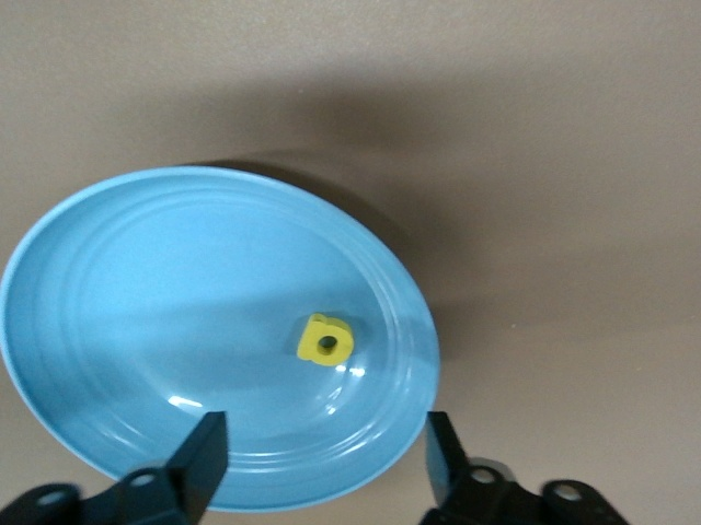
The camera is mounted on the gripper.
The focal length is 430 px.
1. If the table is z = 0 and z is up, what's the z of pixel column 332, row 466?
1.7 centimeters
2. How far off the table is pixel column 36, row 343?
1.7 centimeters
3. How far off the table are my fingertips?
5.8 centimeters
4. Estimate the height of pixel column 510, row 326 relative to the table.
0.0 centimeters
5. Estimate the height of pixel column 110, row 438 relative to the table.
1.6 centimeters
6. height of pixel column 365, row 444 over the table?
1.7 centimeters
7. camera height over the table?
17.9 centimeters
